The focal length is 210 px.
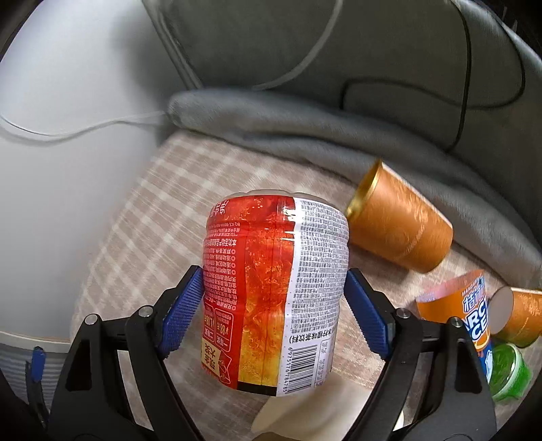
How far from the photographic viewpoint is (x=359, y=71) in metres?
0.141

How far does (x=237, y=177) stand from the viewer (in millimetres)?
219

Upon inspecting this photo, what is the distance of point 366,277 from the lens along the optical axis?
0.520 feet

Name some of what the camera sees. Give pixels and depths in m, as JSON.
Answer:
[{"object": "red-and-white printed plastic cup", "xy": [274, 292], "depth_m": 0.077}, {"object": "beige checked cloth", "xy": [142, 224], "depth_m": 0.221}]

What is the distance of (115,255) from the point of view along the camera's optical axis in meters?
0.211

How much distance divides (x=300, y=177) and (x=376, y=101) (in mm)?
109

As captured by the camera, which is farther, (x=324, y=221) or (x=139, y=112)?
(x=139, y=112)

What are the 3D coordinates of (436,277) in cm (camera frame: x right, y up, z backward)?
(15.3, -5.9, -14.3)

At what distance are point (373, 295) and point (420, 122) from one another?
0.161 meters

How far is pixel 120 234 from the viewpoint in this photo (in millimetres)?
223

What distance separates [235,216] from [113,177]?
31.2cm

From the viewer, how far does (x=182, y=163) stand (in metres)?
0.246

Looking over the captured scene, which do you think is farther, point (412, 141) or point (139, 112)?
point (139, 112)

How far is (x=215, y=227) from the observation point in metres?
0.094

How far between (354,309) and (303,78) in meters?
0.212

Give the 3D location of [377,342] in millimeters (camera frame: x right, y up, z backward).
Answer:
(42, -51, -64)

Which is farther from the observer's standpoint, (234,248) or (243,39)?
(243,39)

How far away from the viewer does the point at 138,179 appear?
10.02 inches
